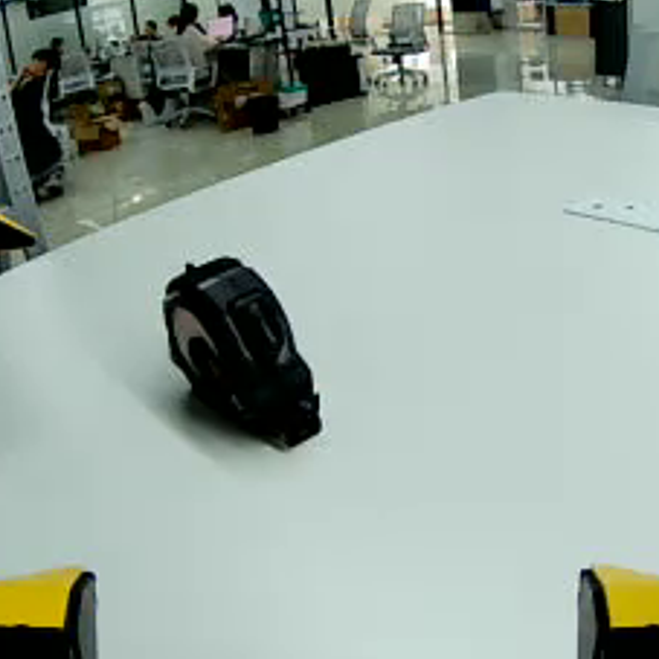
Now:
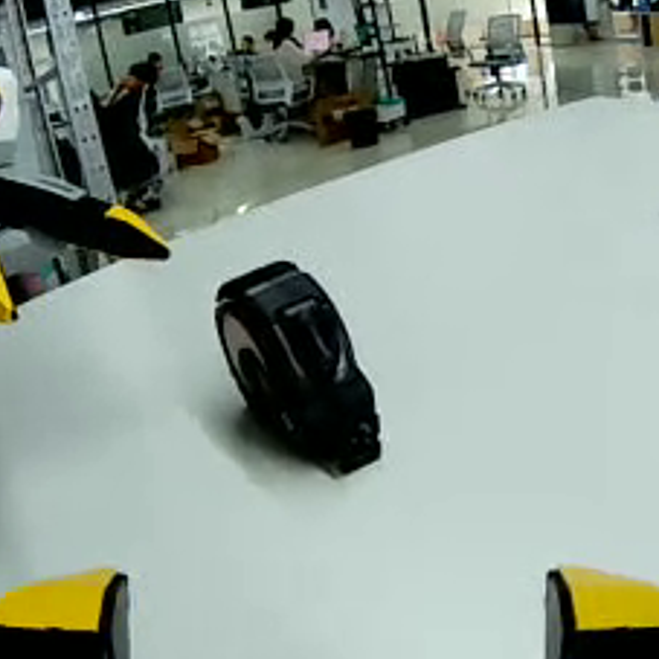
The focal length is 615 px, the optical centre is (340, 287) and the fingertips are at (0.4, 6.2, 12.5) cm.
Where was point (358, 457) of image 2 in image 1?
[302, 432]
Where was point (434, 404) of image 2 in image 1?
[371, 389]
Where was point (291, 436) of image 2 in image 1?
[241, 416]
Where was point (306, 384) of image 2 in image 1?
[254, 369]
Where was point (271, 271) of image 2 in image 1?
[217, 267]
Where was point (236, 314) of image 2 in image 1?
[187, 306]
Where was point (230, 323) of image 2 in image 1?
[181, 314]
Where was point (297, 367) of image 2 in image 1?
[247, 353]
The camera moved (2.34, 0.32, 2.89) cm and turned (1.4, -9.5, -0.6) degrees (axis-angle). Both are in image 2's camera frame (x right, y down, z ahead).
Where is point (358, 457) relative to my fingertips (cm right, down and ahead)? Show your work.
Same point in image 1: (302, 432)
Lens distortion: small
Corrected for the turn = (302, 432) rotated by (-1.4, 9.5, 0.6) degrees = (403, 449)
Disparity in x = 403 − 358 = 45 px
Pixels from centre = 403 − 340 = 63 px
Depth = (focal length × move right − pixels from centre × move ahead) / disparity = (615 × 2.34 − 63 × 2.89) / 45 = (1439.1 − 182.07) / 45 = 1257.03 / 45 = 27.9 cm
Right of the camera ≈ 0.8 cm
Down from the camera ≈ 7.9 cm
Offset = (right, down, depth) − fingertips = (0.8, 7.9, 27.9) − (0.4, 6.2, 12.5) = (0.4, 1.7, 15.4) cm
Is that point where the fingertips would close? no
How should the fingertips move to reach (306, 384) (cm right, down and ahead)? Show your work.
Same point in image 1: (254, 369)
Lens distortion: small
Corrected for the turn = (254, 369) rotated by (-1.4, 9.5, 0.6) degrees = (355, 383)
Disparity in x = 355 − 306 = 49 px
Pixels from centre = 355 − 340 = 15 px
Depth = (focal length × move right − pixels from centre × move ahead) / disparity = (615 × 2.34 − 15 × 2.89) / 49 = (1439.1 − 43.35) / 49 = 1395.75 / 49 = 28.5 cm
Right of the camera = (x − centre x) × depth / focal length = (306 − 340) × 28.5 / 615 = -1.6 cm
Down from the camera = (y − centre y) × depth / focal length = (384 − 287) × 28.5 / 615 = 4.5 cm
Offset = (right, down, depth) − fingertips = (-1.6, 4.5, 28.5) − (0.4, 6.2, 12.5) = (-2.0, -1.7, 16.0) cm
Is that point where the fingertips would close? no
